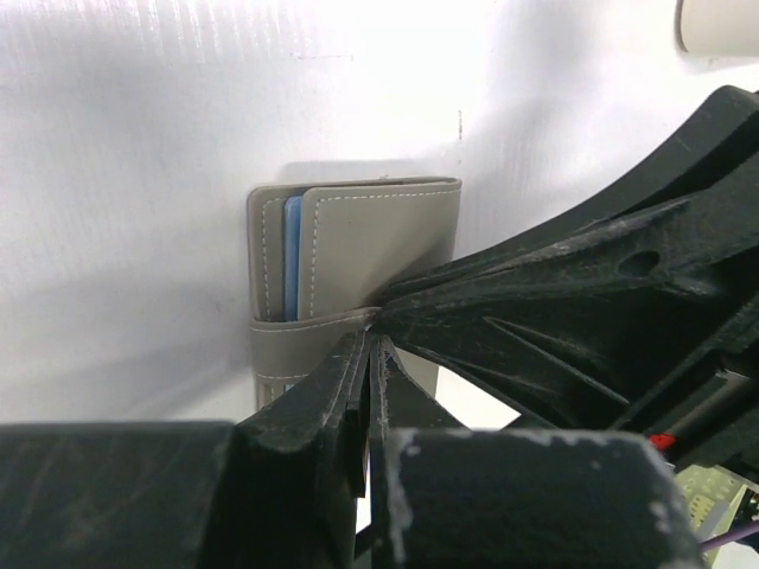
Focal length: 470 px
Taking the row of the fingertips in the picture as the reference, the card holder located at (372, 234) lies above it.
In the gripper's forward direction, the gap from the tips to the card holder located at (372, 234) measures 2.6 centimeters.
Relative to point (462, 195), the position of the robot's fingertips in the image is lower.
